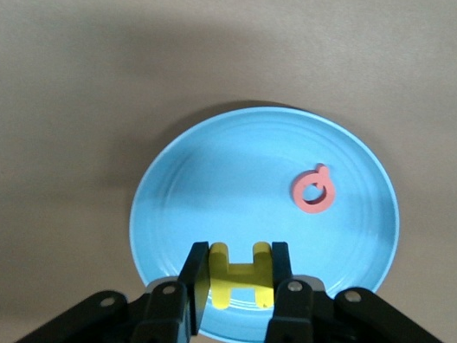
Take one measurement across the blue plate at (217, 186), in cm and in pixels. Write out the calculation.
Physical span ~ 18.5 cm
Opposite edges: (137, 190), (397, 207)
Span in pixels = sqrt((397 - 137)**2 + (207 - 190)**2) = 261 px
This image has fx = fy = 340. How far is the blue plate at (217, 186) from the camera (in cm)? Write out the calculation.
Distance from the camera = focal length * physical span / span in pixels = 340 * 18.5 / 261 = 24.1 cm
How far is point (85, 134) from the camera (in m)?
0.24
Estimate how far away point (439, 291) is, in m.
0.29
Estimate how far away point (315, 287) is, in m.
0.12
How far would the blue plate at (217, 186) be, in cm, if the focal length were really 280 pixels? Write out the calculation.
Distance from the camera = focal length * physical span / span in pixels = 280 * 18.5 / 261 = 19.8 cm
